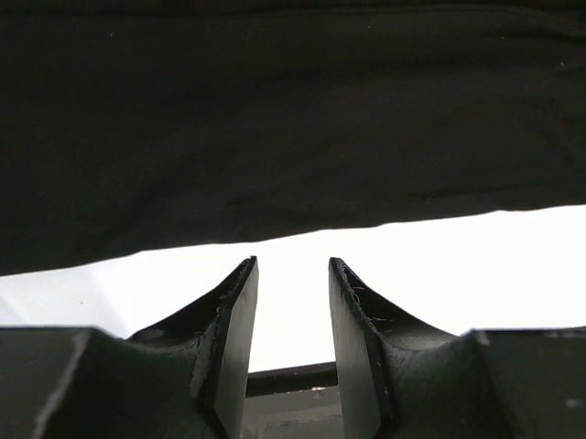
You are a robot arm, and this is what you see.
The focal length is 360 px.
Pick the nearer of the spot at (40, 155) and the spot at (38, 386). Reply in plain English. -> I'd say the spot at (38, 386).
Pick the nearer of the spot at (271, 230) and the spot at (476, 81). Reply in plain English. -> I'd say the spot at (476, 81).
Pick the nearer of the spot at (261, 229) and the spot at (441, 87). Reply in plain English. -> I'd say the spot at (441, 87).
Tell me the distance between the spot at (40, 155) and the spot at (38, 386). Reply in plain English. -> It's about 24.2 cm.
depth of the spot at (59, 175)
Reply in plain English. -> Estimated at 23.0 cm.
